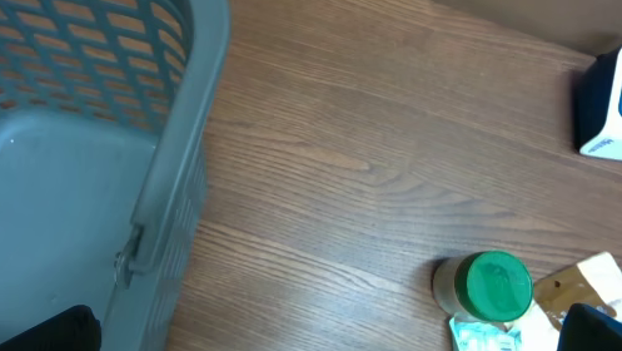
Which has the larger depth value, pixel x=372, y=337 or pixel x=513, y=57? pixel x=513, y=57
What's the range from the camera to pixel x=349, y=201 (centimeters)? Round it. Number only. 47
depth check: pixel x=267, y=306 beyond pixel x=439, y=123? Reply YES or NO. NO
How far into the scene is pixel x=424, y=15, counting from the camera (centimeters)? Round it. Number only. 55
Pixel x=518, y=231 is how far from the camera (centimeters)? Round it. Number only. 48
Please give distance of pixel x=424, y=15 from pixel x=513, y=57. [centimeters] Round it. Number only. 13
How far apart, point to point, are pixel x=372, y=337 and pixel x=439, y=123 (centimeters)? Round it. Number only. 27
